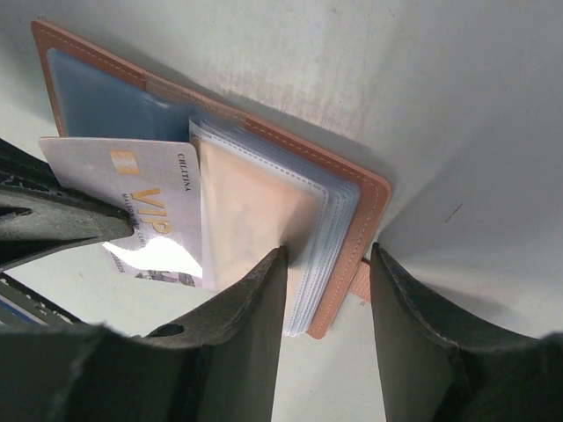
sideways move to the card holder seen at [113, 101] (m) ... 0.084 left
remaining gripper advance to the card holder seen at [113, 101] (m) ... 0.045
